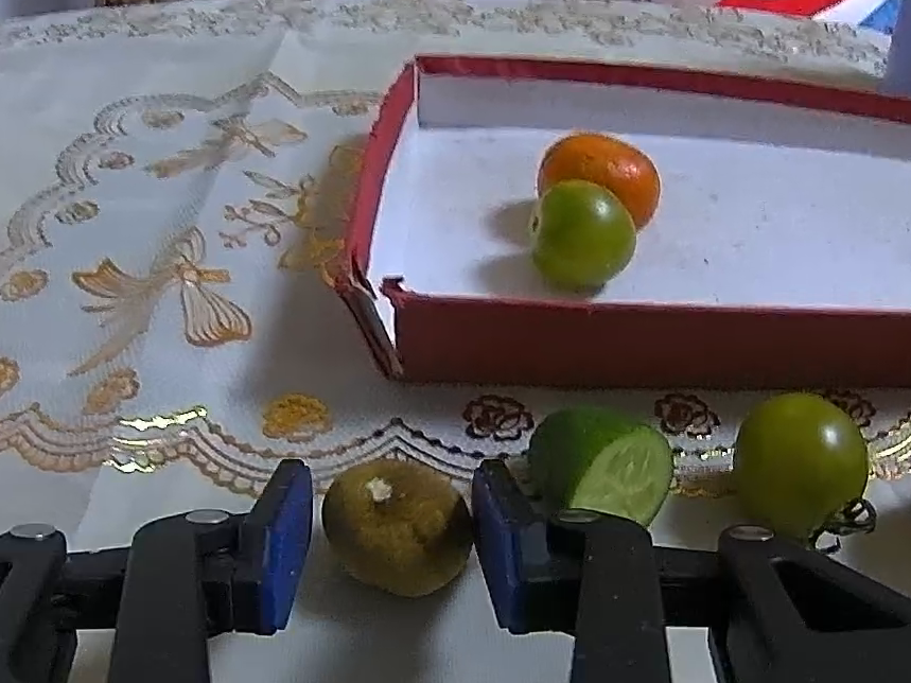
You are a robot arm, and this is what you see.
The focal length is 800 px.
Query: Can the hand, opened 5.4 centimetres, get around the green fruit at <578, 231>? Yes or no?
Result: yes
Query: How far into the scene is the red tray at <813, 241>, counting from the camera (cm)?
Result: 28.3 centimetres
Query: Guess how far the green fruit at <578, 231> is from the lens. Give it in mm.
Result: 239 millimetres
